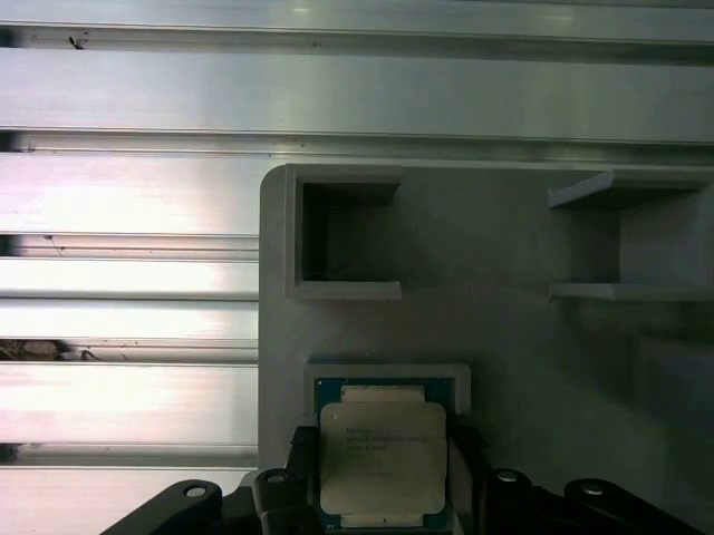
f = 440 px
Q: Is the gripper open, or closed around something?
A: Closed around the processor chip.
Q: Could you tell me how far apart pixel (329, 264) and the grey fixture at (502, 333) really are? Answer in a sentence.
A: The segment joining pixel (329, 264) and the grey fixture at (502, 333) has a length of 0.069 m.
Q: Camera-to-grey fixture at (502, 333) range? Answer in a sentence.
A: The range from the camera to the grey fixture at (502, 333) is 0.164 m.
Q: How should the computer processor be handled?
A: Gently, by its edges.
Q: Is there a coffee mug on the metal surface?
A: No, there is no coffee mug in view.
